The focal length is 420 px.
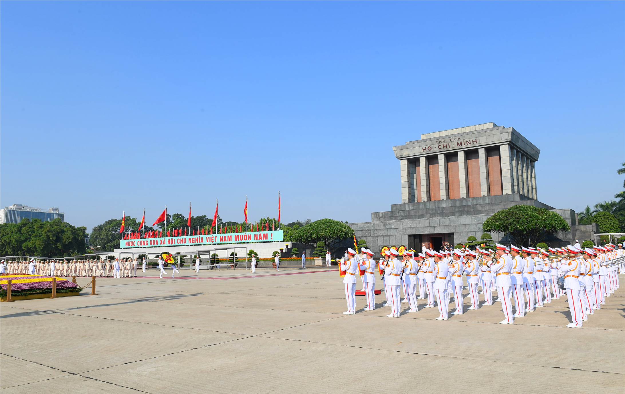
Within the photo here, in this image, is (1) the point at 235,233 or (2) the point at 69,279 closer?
(2) the point at 69,279

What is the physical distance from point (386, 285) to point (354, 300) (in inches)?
39.4

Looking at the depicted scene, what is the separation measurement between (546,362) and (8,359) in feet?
28.4

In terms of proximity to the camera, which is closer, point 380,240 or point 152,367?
point 152,367

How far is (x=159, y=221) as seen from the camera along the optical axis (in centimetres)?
5953

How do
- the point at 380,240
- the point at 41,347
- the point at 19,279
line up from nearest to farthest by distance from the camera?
the point at 41,347, the point at 19,279, the point at 380,240

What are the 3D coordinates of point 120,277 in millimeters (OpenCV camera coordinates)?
(-14688, 6190, 32438)

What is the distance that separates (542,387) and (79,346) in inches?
311

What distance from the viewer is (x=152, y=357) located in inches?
281

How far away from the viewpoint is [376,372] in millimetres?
5980

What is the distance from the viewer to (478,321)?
10.1 m

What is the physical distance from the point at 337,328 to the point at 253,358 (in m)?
3.10

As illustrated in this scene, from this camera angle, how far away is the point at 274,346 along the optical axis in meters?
7.80

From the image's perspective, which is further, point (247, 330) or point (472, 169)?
point (472, 169)

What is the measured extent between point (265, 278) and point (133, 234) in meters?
56.4

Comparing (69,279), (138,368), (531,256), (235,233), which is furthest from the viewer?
(235,233)

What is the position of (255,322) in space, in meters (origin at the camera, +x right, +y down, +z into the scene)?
(-1.44, 3.14, 10.65)

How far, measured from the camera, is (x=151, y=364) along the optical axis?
6.66 metres

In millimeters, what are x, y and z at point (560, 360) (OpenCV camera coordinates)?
(3702, 2448, 6336)

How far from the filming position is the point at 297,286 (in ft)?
68.6

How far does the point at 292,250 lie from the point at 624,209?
56.7 m

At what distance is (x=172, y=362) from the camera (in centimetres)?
676

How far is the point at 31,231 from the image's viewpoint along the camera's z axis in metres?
73.6
